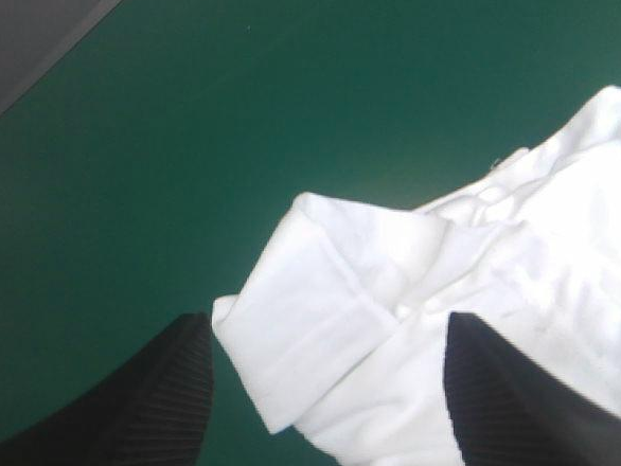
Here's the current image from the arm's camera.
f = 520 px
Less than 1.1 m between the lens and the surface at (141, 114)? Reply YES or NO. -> YES
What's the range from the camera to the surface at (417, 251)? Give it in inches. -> 10.3 in
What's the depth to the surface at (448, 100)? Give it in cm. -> 28.4 cm
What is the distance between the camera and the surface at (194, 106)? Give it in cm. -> 39.7 cm
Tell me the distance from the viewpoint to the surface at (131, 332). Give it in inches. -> 14.0 in
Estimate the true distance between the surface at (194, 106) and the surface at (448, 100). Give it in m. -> 0.200 m
